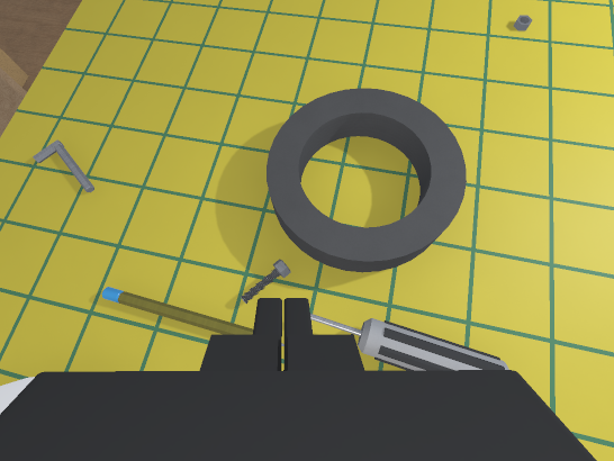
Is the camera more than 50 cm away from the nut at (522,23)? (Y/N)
N
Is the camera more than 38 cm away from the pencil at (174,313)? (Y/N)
N
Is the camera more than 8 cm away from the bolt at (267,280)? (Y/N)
Y
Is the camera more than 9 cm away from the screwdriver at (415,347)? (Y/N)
Y
